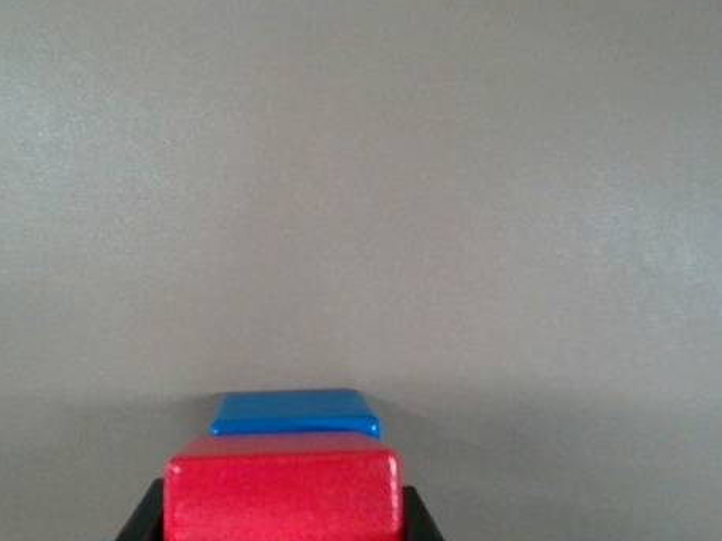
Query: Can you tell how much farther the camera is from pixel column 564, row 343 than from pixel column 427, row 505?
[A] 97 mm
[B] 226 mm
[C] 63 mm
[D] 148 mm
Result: A
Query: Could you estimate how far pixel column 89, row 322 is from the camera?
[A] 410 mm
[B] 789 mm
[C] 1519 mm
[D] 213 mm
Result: D
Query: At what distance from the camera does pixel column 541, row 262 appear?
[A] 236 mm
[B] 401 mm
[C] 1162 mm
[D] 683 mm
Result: A
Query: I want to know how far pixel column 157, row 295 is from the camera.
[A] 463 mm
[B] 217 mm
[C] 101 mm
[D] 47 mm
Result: B
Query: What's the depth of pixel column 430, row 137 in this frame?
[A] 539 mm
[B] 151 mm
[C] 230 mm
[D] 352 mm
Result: C
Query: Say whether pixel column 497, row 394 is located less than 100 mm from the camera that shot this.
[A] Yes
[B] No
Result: B
